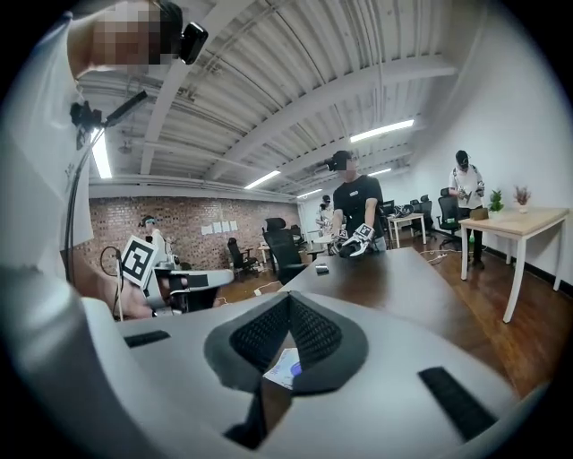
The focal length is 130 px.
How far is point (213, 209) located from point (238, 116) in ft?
8.612

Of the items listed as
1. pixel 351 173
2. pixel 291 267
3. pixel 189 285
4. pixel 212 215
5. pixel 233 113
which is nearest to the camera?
pixel 189 285

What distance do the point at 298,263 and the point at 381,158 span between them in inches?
179.49

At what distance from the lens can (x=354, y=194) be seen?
1046mm

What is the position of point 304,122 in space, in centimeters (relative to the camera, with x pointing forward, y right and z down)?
(222.3, 33.9, -200.8)

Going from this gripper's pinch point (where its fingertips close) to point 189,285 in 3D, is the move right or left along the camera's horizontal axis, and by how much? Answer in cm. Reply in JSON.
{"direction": "left", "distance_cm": 13.5}

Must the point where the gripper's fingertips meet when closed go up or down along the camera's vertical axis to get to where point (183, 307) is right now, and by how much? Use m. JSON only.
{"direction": "down", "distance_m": 0.075}

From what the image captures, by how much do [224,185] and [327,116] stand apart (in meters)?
3.007

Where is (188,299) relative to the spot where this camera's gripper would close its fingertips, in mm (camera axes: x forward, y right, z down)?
(63, -149, 64)

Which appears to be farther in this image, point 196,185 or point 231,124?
point 196,185

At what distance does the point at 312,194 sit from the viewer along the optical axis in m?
5.350

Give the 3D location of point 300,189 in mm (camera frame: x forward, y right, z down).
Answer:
(5279, 524, -1463)

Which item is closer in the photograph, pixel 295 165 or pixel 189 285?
pixel 189 285

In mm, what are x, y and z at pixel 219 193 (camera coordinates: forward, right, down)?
(3811, -2065, -1006)

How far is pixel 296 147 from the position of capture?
3099mm

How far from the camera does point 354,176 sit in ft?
3.394

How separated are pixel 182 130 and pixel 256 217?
12.060 ft

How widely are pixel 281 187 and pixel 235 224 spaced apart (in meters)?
2.306

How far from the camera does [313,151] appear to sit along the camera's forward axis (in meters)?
3.323

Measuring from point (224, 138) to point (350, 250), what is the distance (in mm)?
2875

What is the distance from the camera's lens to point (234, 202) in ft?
14.074

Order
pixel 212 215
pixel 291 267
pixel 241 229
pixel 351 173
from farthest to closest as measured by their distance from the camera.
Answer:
pixel 241 229
pixel 212 215
pixel 291 267
pixel 351 173

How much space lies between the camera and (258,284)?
2863mm

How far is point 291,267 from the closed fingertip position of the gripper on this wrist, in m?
1.252

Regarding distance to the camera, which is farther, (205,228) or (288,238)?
(205,228)

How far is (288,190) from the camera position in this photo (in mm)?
5199

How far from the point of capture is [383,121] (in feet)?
7.047
